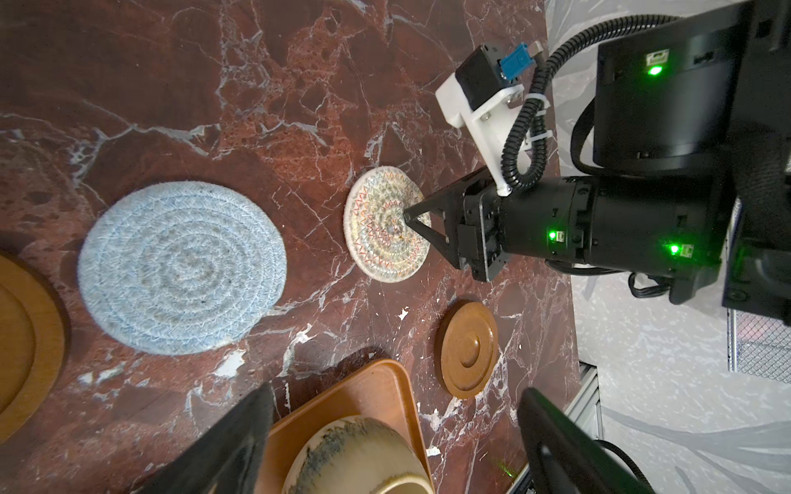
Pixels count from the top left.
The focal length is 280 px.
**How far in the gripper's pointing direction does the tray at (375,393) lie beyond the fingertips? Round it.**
About 5in.

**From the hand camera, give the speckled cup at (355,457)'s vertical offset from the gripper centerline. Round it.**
4in down.

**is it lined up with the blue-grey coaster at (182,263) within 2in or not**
No.

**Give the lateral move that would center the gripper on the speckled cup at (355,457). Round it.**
1in left.

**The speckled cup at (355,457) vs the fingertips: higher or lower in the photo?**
Lower.

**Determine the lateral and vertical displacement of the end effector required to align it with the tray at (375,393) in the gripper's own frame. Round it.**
1in left / 6in down.

